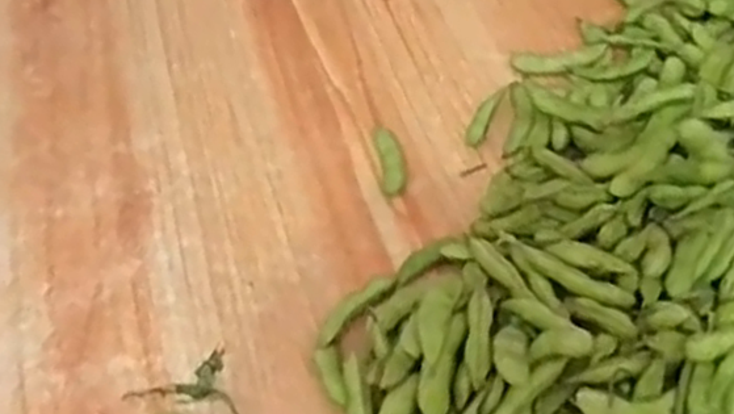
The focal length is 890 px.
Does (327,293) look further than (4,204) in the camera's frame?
No

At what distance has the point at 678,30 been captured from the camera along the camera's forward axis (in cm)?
53.6

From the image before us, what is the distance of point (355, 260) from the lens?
1.515ft

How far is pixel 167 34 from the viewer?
58.0 cm

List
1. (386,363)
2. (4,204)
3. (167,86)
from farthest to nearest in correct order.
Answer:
(167,86) > (4,204) > (386,363)

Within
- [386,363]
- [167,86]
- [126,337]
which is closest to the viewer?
[386,363]

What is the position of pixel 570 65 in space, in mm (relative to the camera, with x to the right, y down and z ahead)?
(123, -86, 532)

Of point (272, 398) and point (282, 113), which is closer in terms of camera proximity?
point (272, 398)

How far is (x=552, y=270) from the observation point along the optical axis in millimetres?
410

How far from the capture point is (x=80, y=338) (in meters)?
0.436

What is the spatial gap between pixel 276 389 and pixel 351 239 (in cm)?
9.2

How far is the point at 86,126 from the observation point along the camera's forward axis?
0.531 meters

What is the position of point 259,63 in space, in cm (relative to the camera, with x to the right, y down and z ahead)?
(-6.8, -9.0, 55.8)

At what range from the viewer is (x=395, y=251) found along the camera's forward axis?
1.526 ft

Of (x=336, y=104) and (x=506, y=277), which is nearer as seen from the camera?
(x=506, y=277)

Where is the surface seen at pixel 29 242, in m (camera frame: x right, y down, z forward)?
(-0.178, 0.019, 0.477)

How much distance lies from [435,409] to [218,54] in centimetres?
28.7

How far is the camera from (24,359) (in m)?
0.433

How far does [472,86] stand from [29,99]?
27.0 centimetres

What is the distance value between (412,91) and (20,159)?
0.759 ft

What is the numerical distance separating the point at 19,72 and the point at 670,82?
15.48 inches

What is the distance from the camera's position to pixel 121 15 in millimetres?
590

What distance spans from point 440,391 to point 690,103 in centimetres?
20.2
